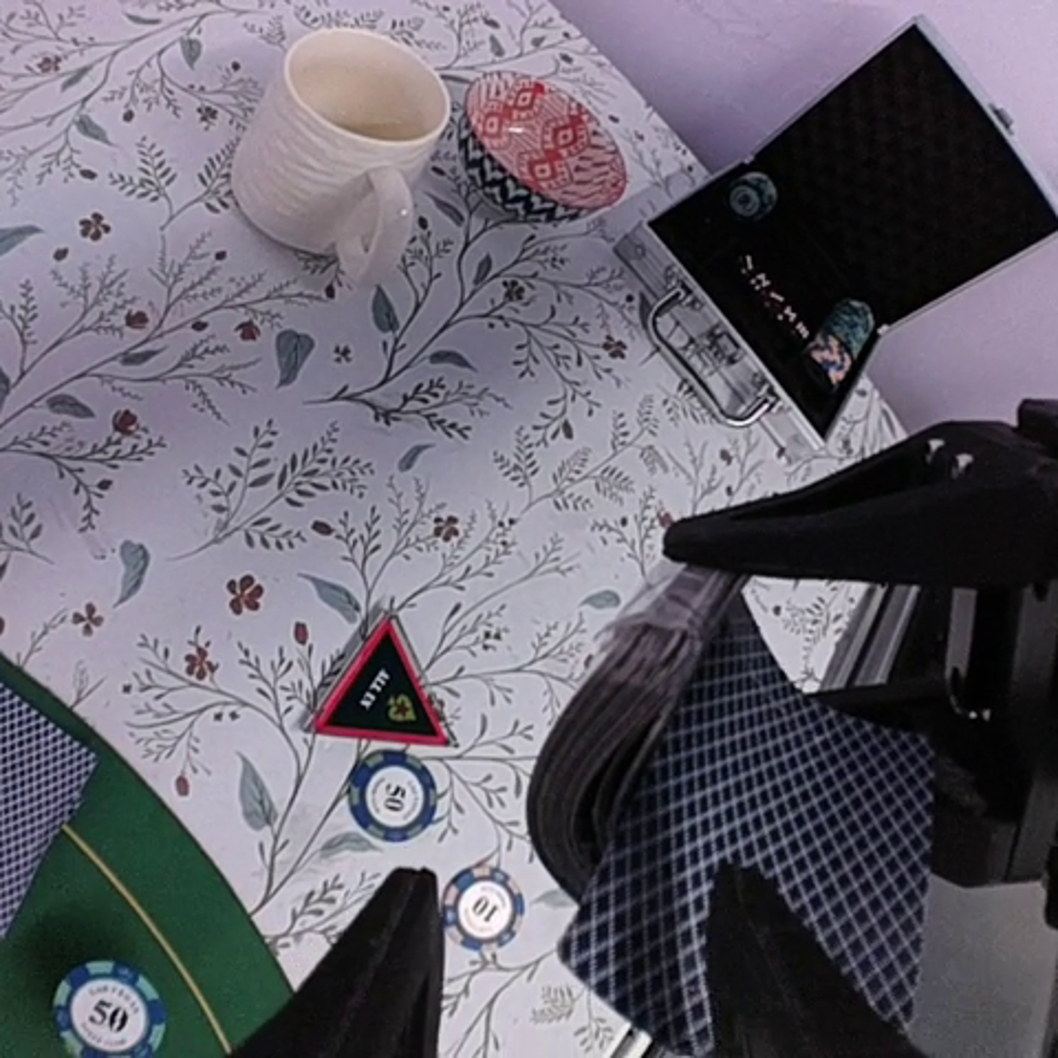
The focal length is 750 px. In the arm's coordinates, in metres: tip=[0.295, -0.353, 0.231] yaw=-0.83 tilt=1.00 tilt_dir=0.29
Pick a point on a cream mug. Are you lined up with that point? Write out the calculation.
Cream mug: pixel (386, 120)
Going straight down, the gripper lands at: (262, 840)
Gap right in the picture: about -0.010 m (as if seen from straight overhead; perspective puts the point's pixel right of the landing spot)
Gap up in the picture: about 0.352 m
Picture right, in the arm's axes = (cos(yaw), sin(yaw)) = (cos(-0.83), sin(-0.83)) = (0.675, -0.738)
Picture up, in the arm's axes = (-sin(yaw), cos(yaw)) = (0.738, 0.675)
Move = gap right * picture right + gap up * picture up = -0.010 * (0.675, -0.738) + 0.352 * (0.738, 0.675) = (0.253, 0.245) m
Goal = tip + move = (0.295, -0.353) + (0.253, 0.245) = (0.548, -0.108) m
Length of the move = sqrt(0.253^2 + 0.245^2) = 0.352 m
Lined up (within 0.02 m)? 0.352 >= 0.02, so no
